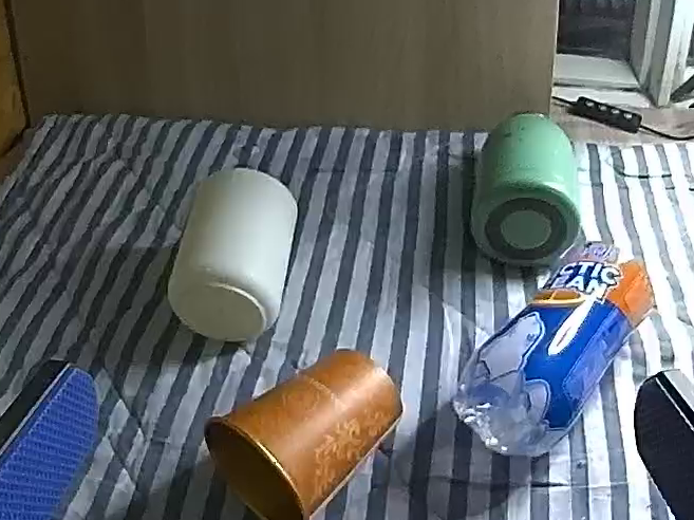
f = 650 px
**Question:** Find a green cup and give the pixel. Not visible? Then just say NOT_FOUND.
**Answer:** 524,189

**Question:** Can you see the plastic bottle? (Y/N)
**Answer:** Y

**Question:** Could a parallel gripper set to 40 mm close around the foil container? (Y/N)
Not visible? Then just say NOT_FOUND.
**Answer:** NOT_FOUND

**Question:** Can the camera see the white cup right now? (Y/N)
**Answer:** Y

